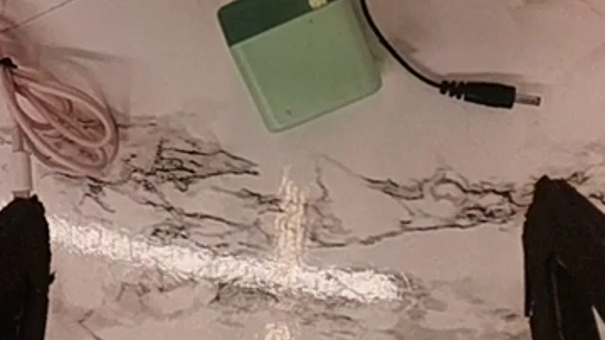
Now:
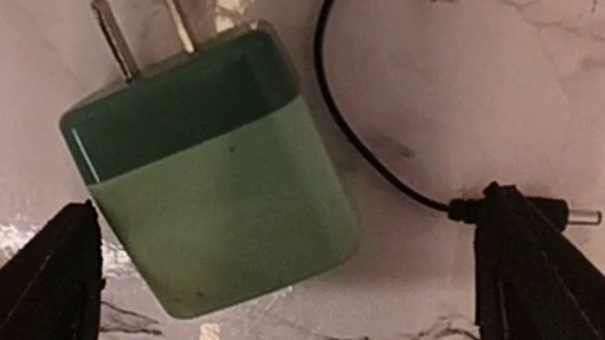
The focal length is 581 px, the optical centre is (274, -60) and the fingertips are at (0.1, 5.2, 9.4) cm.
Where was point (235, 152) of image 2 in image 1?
[312, 22]
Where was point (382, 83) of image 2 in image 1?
[397, 5]
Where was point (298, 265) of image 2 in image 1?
[344, 94]
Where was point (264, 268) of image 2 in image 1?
[325, 95]
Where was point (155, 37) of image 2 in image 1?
out of view
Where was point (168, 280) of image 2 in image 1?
[270, 102]
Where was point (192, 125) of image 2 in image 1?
[289, 9]
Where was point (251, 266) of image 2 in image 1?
[317, 94]
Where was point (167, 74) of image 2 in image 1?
out of view
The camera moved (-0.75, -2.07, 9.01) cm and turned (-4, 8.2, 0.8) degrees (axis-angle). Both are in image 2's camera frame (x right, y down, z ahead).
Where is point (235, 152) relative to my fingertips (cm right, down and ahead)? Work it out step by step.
In image 1: (312, 22)
Lens distortion: small
Without the rotation = (312, 22) rotated by (4, -8.2, -0.8) degrees = (230, -19)
Shift in y = -19 - 152 = -171 px
Pixels from centre = -19 - (-60) = 41 px
Depth = (focal length * move down - pixels from centre * move ahead) / shift = (581 * (-2.07) - 41 * 9.01) / (-171) = (-1202.67 - 369.41) / (-171) = -1572.08 / (-171) = 9.2 cm
Right of the camera ~ -0.6 cm
Down from the camera ~ 3.5 cm
Offset = (right, down, depth) - fingertips = (-0.6, 3.5, 9.2) - (0.1, 5.2, 9.4) = (-0.7, -1.7, -0.2) cm
Between the fingers? maybe
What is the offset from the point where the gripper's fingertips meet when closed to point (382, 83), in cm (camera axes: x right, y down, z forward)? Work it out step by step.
In image 1: (397, 5)
Lens distortion: small
Without the rotation = (397, 5) rotated by (4, -8.2, -0.8) degrees = (312, -38)
Shift in y = -38 - 83 = -121 px
Pixels from centre = -38 - (-60) = 22 px
Depth = (focal length * move down - pixels from centre * move ahead) / shift = (581 * (-2.07) - 22 * 9.01) / (-121) = (-1202.67 - 198.22) / (-121) = -1400.89 / (-121) = 11.6 cm
Right of the camera = (x - centre x) * depth / focal length = (382 - 274) * 11.6 / 581 = 2.2 cm
Down from the camera = (y - centre y) * depth / focal length = (83 - (-60)) * 11.6 / 581 = 2.9 cm
Offset = (right, down, depth) - fingertips = (2.2, 2.9, 11.6) - (0.1, 5.2, 9.4) = (2.1, -2.3, 2.2) cm
Between the fingers? no
